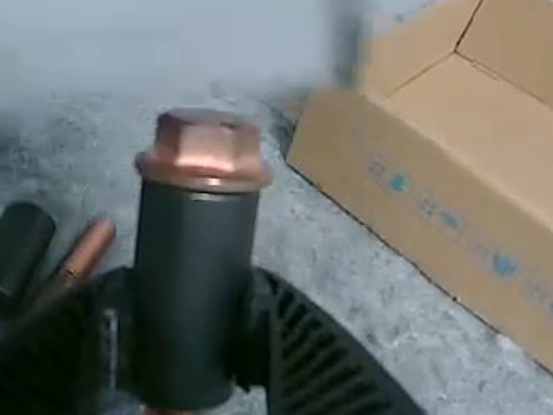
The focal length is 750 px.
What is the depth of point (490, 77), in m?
0.381
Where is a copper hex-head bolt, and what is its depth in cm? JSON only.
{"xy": [204, 152], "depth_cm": 11.3}
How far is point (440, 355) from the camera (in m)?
0.251
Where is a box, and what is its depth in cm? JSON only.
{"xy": [515, 145], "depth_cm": 34.4}
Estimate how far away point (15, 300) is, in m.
0.223
